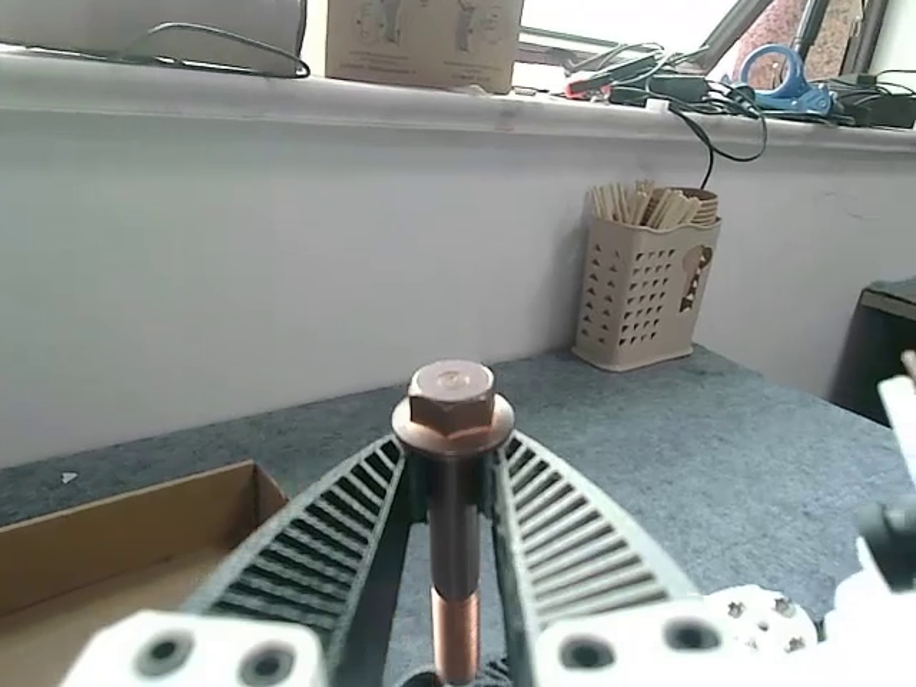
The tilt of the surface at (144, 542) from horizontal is 90°.
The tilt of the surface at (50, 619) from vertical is 89°.
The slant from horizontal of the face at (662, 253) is 88°.
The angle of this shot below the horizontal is 23°.
